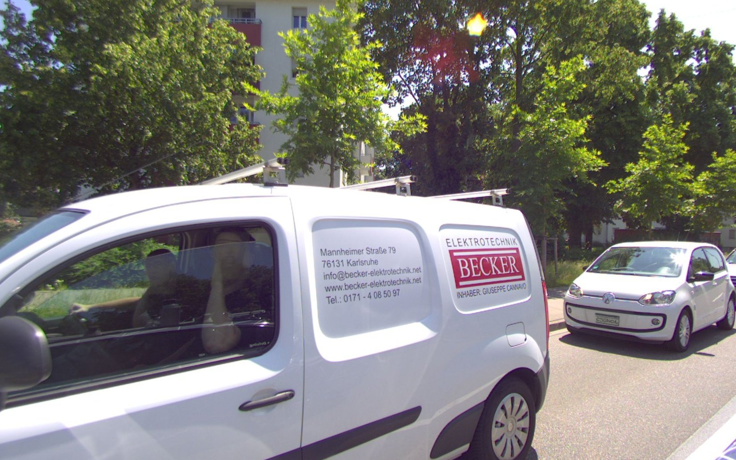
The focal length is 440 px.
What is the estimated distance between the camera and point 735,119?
31658 mm

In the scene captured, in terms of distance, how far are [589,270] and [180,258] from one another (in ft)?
23.1

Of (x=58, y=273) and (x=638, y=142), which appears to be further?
(x=638, y=142)

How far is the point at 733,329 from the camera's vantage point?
7189mm

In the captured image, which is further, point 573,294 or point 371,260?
point 573,294

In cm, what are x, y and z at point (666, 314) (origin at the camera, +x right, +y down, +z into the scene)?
(394, 108, 572)

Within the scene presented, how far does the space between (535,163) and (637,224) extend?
33.1 meters

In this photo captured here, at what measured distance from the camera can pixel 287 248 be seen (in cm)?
191

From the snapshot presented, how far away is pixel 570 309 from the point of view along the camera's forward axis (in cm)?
674

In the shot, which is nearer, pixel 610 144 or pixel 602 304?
pixel 602 304

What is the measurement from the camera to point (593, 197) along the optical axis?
24.7 m

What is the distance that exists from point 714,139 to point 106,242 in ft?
129

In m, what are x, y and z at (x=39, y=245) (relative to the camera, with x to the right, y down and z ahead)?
(-1.05, 0.05, 1.43)

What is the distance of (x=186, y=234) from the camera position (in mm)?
1725

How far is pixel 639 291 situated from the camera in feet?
19.6

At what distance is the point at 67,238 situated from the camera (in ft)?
5.01

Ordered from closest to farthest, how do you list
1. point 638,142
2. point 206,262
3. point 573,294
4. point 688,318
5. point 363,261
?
point 206,262 → point 363,261 → point 688,318 → point 573,294 → point 638,142

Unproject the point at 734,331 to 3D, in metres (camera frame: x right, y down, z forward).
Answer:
(6.00, 1.60, 7.04)

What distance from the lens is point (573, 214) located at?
973 inches

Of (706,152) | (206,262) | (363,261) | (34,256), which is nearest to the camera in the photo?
(34,256)

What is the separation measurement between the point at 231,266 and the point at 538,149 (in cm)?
1282

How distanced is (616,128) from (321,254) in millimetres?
25722

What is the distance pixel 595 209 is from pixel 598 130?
425 centimetres
